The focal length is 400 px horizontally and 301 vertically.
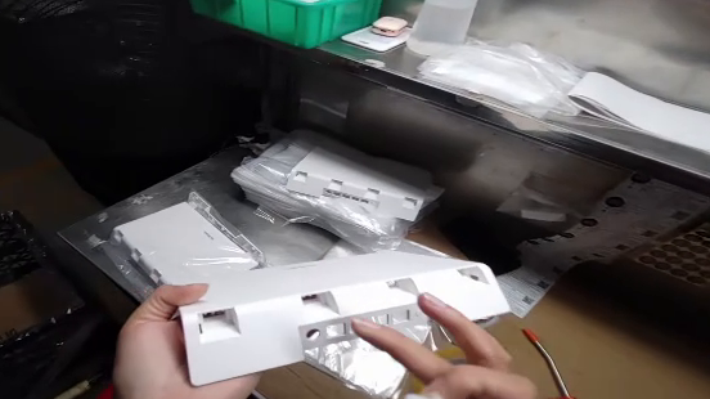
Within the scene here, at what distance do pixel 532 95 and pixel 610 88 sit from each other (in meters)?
0.094

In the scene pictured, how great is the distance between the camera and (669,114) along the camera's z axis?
444 mm

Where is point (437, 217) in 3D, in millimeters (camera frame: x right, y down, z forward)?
(156, 44, 799)

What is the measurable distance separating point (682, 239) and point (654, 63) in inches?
12.80

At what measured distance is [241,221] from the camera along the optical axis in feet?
2.546

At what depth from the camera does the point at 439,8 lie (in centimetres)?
47.2

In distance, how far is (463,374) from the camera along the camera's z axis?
19.5cm

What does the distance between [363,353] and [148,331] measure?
1.486ft

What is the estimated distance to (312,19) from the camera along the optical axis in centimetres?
46.5

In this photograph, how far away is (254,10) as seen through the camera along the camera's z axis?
19.02 inches

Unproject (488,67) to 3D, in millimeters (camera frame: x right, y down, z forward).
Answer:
(151, -200, 469)

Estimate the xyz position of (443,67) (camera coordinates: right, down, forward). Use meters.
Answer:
(0.100, -0.202, 0.468)

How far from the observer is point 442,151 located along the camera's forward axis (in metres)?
0.812

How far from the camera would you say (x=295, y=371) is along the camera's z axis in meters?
0.563

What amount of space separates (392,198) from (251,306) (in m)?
0.451

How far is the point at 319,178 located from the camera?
675 millimetres
